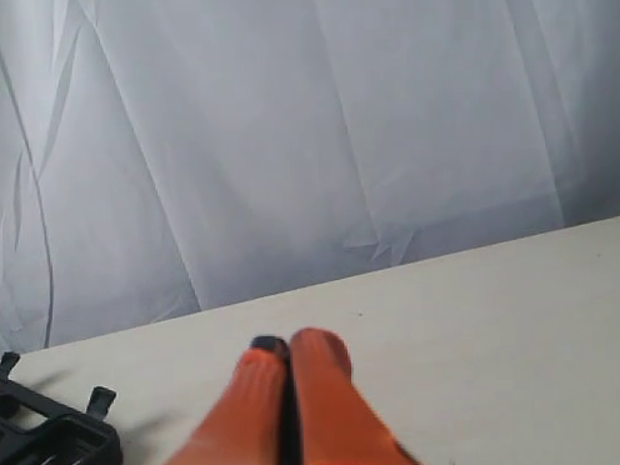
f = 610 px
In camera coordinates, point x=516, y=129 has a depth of seventy-five centimetres.
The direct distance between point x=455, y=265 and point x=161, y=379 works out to thirty-four centimetres.
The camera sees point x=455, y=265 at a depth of seventy-one centimetres.
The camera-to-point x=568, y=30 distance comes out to seventy-one centimetres.
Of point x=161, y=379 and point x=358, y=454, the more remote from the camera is point x=161, y=379.
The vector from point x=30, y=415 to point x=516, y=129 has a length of sixty-two centimetres.
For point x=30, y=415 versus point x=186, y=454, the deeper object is point x=30, y=415.
